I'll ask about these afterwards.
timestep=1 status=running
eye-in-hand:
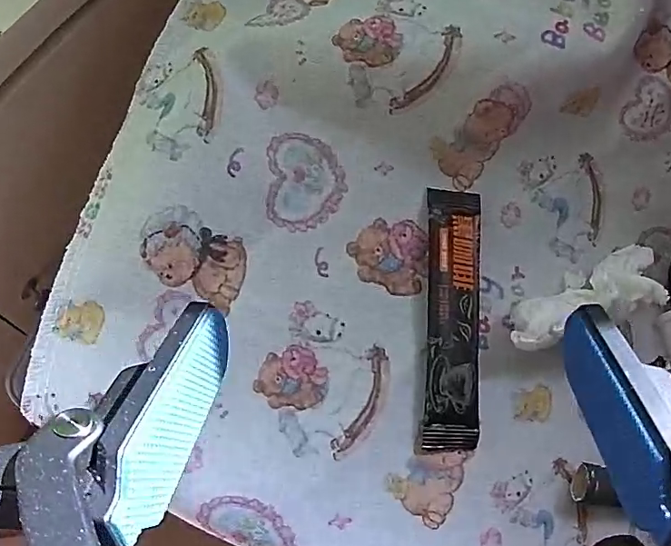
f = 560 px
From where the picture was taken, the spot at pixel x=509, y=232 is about 0.223 m away.
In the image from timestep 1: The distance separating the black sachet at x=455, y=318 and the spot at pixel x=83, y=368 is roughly 0.132 m.
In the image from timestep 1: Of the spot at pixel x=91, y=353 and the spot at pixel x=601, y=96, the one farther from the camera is the spot at pixel x=601, y=96.
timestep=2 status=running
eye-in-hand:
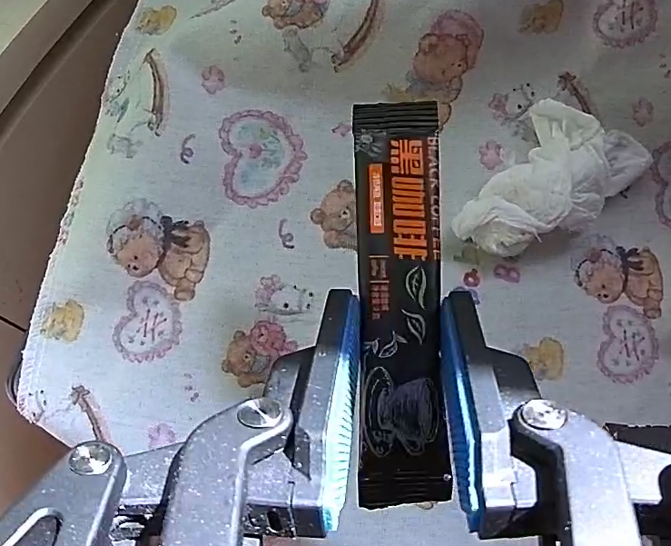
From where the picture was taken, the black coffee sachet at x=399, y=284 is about 0.127 m away.
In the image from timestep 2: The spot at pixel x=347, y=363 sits 0.103 m from the camera.
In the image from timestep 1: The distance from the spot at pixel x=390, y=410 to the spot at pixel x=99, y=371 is 0.100 m.
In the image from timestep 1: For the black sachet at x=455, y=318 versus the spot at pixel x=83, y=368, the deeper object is the black sachet at x=455, y=318.
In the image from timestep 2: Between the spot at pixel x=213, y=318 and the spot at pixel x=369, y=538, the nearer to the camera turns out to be the spot at pixel x=369, y=538.
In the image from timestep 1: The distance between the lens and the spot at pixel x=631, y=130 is 0.209 m.
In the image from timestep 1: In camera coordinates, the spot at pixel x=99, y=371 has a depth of 0.173 m.
